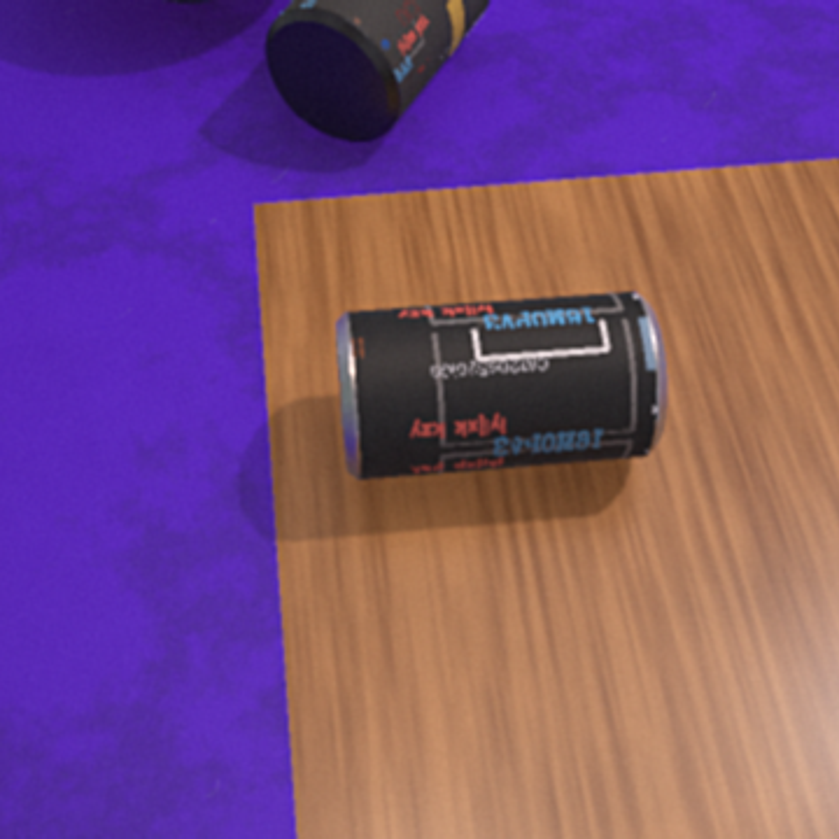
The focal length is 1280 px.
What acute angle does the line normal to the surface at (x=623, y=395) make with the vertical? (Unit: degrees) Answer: Around 50 deg.
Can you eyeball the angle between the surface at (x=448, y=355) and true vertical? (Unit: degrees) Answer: Around 74 deg.
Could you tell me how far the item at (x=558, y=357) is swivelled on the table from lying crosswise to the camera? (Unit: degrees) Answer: Around 6 deg.
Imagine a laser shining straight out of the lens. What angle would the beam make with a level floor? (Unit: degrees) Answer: Around 53 deg.
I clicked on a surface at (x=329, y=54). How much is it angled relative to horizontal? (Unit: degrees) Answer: Around 90 deg.
